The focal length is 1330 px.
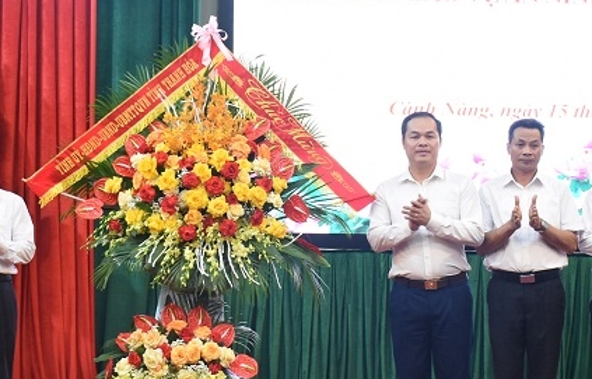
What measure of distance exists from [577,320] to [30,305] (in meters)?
2.69

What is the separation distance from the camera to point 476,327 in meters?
6.59

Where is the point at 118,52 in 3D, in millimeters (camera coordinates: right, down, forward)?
(-878, -678, 6599)

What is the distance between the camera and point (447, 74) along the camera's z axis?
21.0 ft

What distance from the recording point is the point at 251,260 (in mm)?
4743

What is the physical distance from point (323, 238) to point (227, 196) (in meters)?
1.91

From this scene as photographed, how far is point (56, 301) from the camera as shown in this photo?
6.48m

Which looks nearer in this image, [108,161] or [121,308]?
[108,161]

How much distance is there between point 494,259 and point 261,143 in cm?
95

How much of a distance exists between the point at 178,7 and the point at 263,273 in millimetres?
2139

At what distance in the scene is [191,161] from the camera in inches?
186

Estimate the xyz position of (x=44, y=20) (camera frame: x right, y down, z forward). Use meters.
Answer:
(-1.23, -0.83, 6.51)

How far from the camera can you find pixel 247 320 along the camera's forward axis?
6.55 m

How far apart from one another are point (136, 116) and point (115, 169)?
24 cm

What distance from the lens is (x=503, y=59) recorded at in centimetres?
641

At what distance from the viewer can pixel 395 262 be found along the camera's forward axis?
194 inches

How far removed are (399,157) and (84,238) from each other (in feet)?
5.17

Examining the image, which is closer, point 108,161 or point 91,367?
point 108,161

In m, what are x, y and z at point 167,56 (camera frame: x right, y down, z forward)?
(-0.52, -0.54, 5.43)

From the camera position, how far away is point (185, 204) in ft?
15.4
